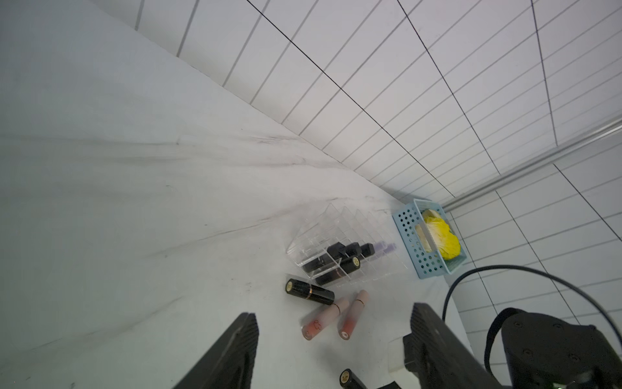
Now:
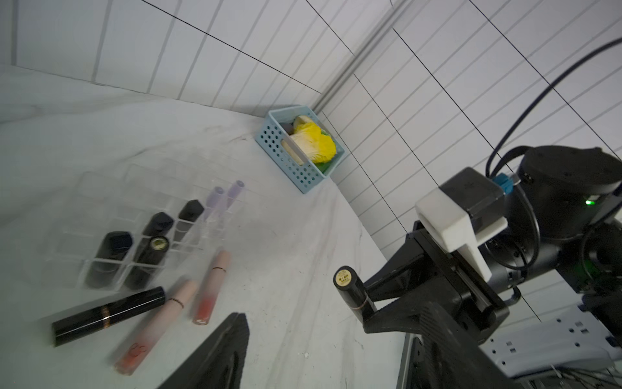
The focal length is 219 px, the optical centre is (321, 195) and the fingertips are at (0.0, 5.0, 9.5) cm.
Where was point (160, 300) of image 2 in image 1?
[331, 301]
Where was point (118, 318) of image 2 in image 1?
[313, 297]
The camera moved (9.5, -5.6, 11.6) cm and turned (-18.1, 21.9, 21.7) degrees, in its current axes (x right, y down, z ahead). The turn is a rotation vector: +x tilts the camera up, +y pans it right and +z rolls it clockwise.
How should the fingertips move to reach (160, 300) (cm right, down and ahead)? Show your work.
Same point in image 1: (331, 301)
Lens distortion: small
Without the rotation = (331, 301) rotated by (18.1, -21.9, -21.7) degrees = (273, 232)
Disparity in x = 273 − 160 = 113 px
Pixels from centre = 273 − 321 = -48 px
Depth = (focal length × move right − pixels from centre × move ahead) / disparity = (219 × 9.5 − (-48) × 11.6) / 113 = (2080.5 − (-556.8)) / 113 = 2637.3 / 113 = 23.3 cm
Right of the camera ≈ -17.3 cm
Down from the camera ≈ 10.6 cm
Offset = (right, down, depth) − fingertips = (-17.3, 10.6, 23.3) − (0.0, 5.0, 9.5) = (-17.3, 5.6, 13.8) cm
Between the fingers? no
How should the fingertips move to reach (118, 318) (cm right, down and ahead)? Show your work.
Same point in image 1: (313, 297)
Lens distortion: small
Without the rotation = (313, 297) rotated by (18.1, -21.9, -21.7) degrees = (256, 237)
Disparity in x = 256 − 118 = 138 px
Pixels from centre = 256 − 321 = -65 px
Depth = (focal length × move right − pixels from centre × move ahead) / disparity = (219 × 9.5 − (-65) × 11.6) / 138 = (2080.5 − (-754)) / 138 = 2834.5 / 138 = 20.5 cm
Right of the camera ≈ -19.2 cm
Down from the camera ≈ 10.8 cm
Offset = (right, down, depth) − fingertips = (-19.2, 10.8, 20.5) − (0.0, 5.0, 9.5) = (-19.2, 5.8, 11.0) cm
Between the fingers? no
